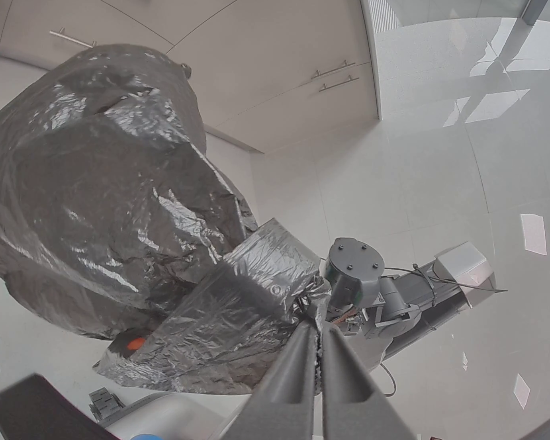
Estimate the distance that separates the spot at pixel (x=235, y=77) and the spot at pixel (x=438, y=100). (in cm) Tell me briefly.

89.8 centimetres

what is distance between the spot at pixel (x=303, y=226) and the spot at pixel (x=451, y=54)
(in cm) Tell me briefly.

122.0 centimetres or so.

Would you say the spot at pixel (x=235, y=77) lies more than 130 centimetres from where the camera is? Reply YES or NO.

NO.

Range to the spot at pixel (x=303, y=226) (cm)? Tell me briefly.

It's about 105.8 centimetres away.

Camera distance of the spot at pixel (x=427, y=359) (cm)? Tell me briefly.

It's 72.6 centimetres away.

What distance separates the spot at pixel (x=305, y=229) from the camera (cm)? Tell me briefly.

105.3 centimetres or so.

